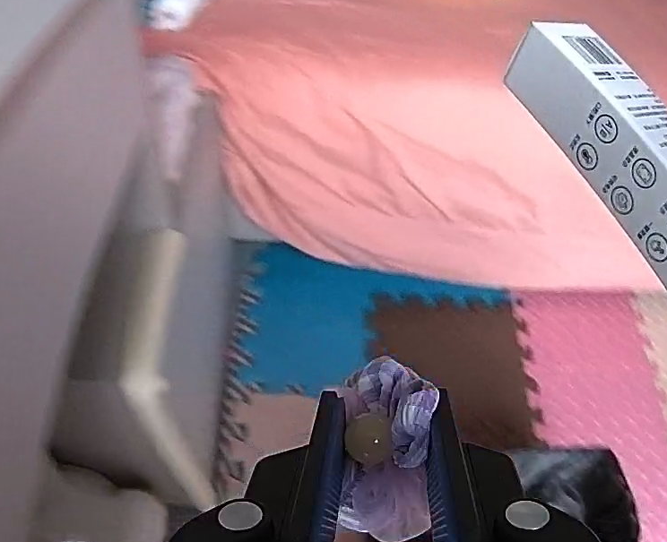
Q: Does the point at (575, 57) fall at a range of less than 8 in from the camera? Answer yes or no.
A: Yes.
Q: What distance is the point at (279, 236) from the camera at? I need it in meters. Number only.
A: 0.945
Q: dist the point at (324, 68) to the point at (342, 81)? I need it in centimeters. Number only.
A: 3.3
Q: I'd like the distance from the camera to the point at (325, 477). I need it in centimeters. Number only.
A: 9.0
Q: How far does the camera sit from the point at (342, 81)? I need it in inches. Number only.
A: 30.2
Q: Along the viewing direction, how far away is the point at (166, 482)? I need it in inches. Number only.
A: 26.7
